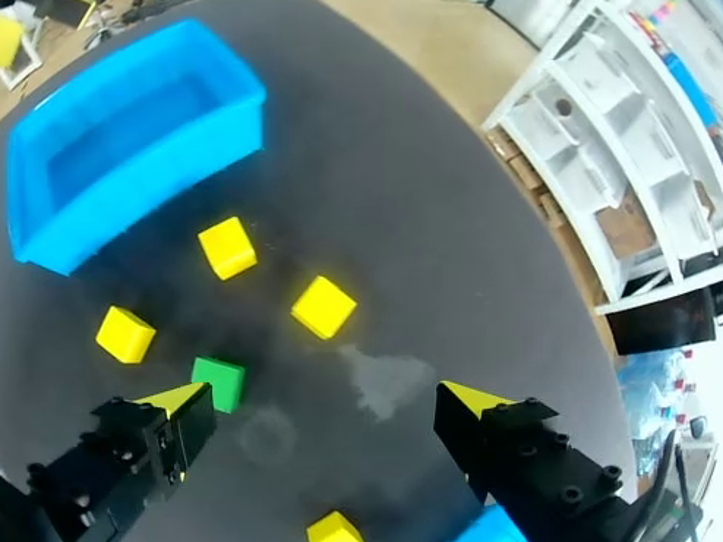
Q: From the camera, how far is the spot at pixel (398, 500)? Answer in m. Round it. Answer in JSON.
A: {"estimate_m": 0.20}
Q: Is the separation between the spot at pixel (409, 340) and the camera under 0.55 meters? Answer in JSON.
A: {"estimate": true}
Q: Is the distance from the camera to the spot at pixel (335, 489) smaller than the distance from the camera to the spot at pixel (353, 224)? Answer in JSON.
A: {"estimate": true}
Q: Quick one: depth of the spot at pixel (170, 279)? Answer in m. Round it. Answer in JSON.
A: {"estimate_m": 0.21}
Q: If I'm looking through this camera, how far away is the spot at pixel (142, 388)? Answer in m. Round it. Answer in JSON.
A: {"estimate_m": 0.18}
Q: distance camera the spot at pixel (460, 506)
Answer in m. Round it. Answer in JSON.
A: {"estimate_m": 0.20}
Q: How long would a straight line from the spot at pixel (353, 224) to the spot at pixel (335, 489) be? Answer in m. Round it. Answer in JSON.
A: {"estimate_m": 0.21}
